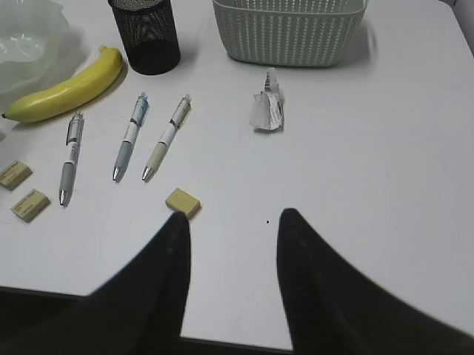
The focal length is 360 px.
When the gripper slides sideways to push the eraser, which side of the gripper trails, left or right, from the camera's view?
Answer: Right.
Which word, left or right, makes 'the eraser is not to the ___ of the gripper' true from the camera's view?
Answer: Right.
